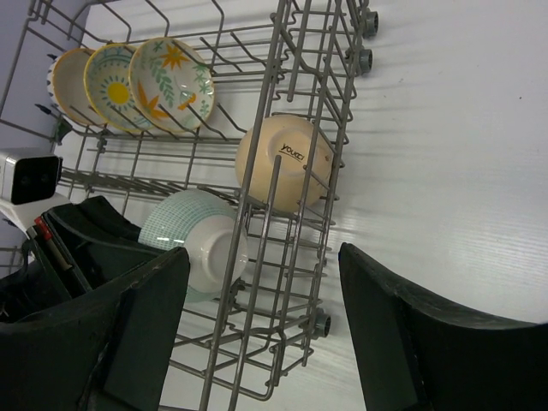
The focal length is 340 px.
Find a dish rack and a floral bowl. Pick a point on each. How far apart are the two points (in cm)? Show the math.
Dish rack: at (317, 33), depth ≈ 45.8 cm
Floral bowl: at (169, 76), depth ≈ 47.6 cm
Gap across the image ≈ 21.2 cm
Depth gap = 47.6 - 45.8 = 1.8 cm
Total distance = √(gap across the image² + depth gap²) = √(21.2² + 1.8²) = 21.3 cm
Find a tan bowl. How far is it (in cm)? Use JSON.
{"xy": [286, 134], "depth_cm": 33.0}
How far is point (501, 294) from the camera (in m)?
0.340
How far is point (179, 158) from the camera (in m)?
0.516
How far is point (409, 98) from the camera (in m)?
0.409
